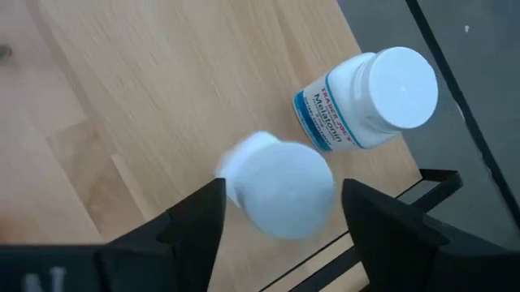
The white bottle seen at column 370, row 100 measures 46mm across.
